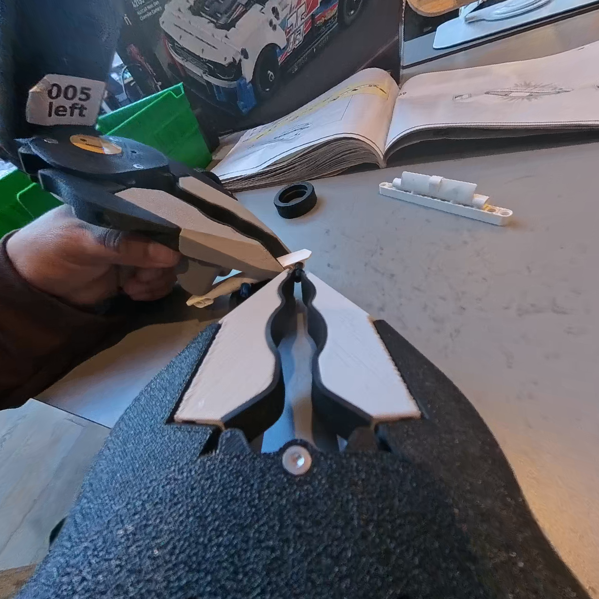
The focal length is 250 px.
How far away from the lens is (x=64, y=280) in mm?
169

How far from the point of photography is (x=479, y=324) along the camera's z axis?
5.27 inches

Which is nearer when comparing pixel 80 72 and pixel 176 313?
pixel 80 72

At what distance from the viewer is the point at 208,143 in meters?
0.445

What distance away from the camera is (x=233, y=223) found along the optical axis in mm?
169

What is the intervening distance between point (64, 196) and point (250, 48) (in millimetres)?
416

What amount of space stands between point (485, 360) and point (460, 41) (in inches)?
21.22

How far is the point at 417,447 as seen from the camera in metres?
0.058

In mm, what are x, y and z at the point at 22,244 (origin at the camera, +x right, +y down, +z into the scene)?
(-178, -35, 161)

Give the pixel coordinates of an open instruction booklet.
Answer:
(389, 123)

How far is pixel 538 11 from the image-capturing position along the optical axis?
36.9 centimetres

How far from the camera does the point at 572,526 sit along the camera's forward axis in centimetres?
8.5

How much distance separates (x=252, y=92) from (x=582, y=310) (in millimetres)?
517

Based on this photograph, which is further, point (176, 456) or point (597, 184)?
point (597, 184)

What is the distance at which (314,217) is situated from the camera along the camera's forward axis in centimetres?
24.0

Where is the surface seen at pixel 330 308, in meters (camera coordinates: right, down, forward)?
(0.013, 0.004, 0.104)

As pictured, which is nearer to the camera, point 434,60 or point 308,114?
point 308,114

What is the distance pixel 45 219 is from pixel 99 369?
117mm

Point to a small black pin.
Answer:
[297, 273]
